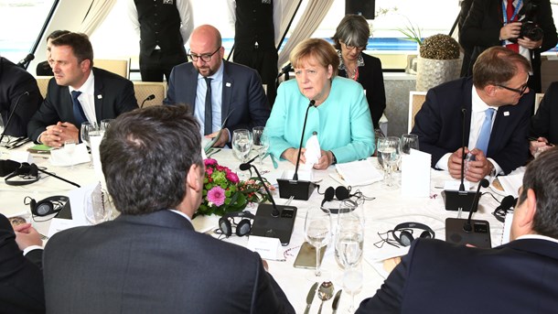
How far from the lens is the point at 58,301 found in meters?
1.42

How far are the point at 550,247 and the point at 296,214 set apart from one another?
3.97 ft

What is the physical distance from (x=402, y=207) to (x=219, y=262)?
1.34 metres

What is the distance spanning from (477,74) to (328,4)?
343cm

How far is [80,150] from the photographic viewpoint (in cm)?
311

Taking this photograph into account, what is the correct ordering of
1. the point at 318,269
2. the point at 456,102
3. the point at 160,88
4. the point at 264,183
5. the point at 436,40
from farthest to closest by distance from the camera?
the point at 436,40, the point at 160,88, the point at 456,102, the point at 264,183, the point at 318,269

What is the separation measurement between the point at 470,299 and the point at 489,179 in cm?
159

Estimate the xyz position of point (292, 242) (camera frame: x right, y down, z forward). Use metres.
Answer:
(0.05, 0.30, 2.20)

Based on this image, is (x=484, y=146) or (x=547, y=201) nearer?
(x=547, y=201)

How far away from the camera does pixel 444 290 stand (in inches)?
52.2

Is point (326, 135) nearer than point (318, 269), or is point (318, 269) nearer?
point (318, 269)

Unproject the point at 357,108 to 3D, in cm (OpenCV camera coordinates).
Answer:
(43, -27, 337)

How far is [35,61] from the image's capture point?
6.27 metres

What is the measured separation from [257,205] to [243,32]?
3574 mm

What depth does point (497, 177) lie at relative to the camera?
9.27 ft

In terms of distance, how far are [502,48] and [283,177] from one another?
133 centimetres

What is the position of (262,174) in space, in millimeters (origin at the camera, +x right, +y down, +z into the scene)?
(-79, 81, 2877)

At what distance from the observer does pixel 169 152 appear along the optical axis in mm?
1442

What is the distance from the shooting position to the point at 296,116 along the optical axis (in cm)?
342

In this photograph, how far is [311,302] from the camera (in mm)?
1769

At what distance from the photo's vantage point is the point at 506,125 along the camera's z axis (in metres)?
3.27

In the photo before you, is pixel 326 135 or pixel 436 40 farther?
pixel 436 40

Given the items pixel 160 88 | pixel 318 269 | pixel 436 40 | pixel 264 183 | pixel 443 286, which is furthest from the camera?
pixel 436 40
